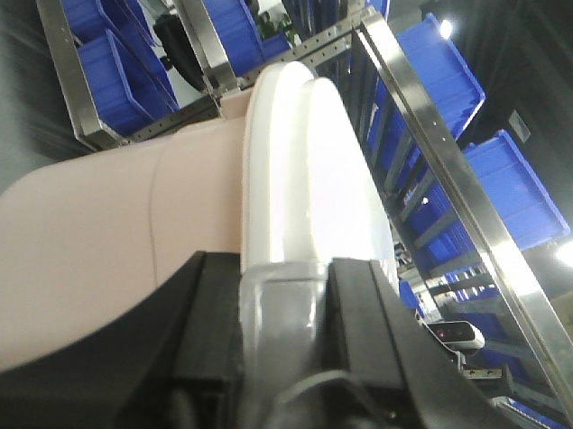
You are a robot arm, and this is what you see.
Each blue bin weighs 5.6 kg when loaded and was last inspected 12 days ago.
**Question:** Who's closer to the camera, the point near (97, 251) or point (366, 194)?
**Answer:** the point near (97, 251)

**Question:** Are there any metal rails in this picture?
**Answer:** Yes, silvery metal rails run diagonally through the scene.

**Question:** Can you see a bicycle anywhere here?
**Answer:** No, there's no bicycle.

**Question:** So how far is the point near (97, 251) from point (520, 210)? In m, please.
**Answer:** approximately 1.34 meters

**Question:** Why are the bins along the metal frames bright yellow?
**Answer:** They're blue, not yellow.

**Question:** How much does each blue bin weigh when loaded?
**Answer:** 5.6 kg

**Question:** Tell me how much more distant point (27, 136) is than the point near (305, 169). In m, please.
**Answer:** approximately 1.93 meters

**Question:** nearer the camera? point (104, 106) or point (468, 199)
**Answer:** point (468, 199)

